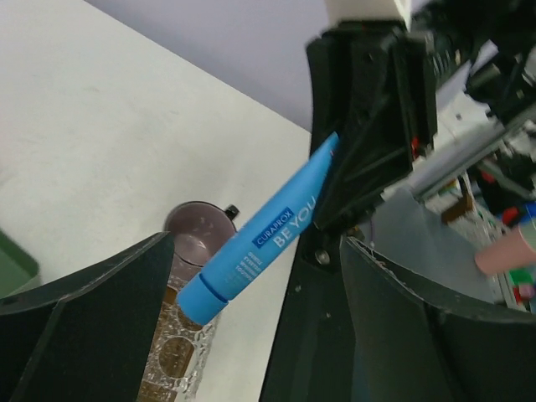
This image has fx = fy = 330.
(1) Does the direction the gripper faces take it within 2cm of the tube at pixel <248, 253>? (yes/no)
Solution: No
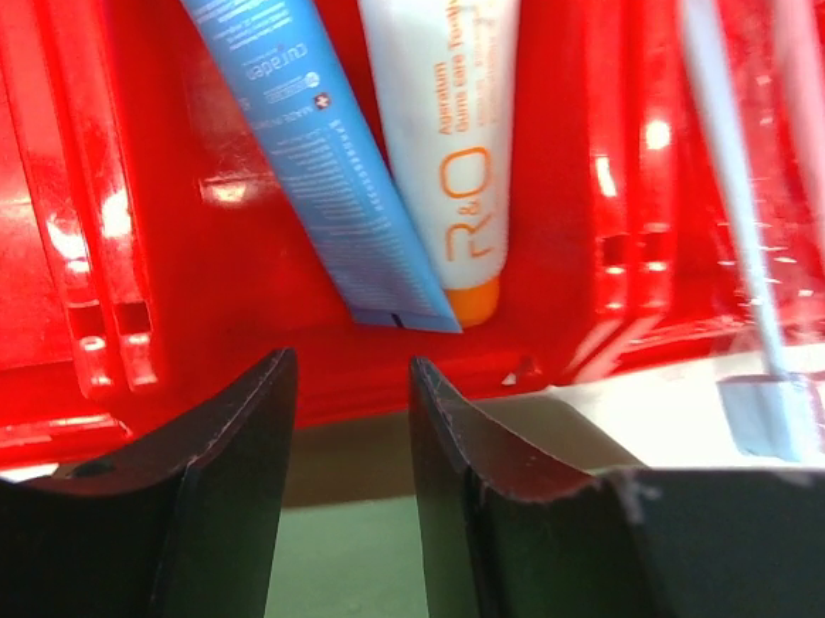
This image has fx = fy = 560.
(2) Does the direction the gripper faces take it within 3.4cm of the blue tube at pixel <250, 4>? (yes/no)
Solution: No
